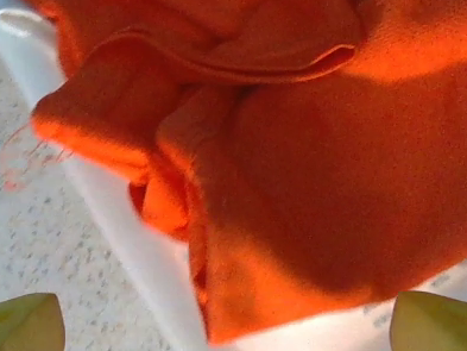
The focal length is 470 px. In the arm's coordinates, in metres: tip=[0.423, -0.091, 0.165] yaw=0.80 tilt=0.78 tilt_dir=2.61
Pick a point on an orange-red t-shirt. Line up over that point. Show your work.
Orange-red t-shirt: at (313, 92)
Where the gripper would land: (253, 308)
Gap right in the picture ≈ 0.018 m
Gap up in the picture ≈ 0.066 m
Picture right, in the arm's axes = (cos(yaw), sin(yaw)) = (cos(0.80), sin(0.80)) = (0.697, 0.717)
Picture up, in the arm's axes = (-sin(yaw), cos(yaw)) = (-0.717, 0.697)
Move = gap right × picture right + gap up × picture up = 0.018 × (0.697, 0.717) + 0.066 × (-0.717, 0.697) = (-0.035, 0.059) m
Target = tip + move = (0.423, -0.091) + (-0.035, 0.059) = (0.388, -0.032) m
Distance to move = √((-0.035)² + 0.059²) = 0.069 m
Lined up before moving (within 0.02 m)? 0.069 ≥ 0.02, so no
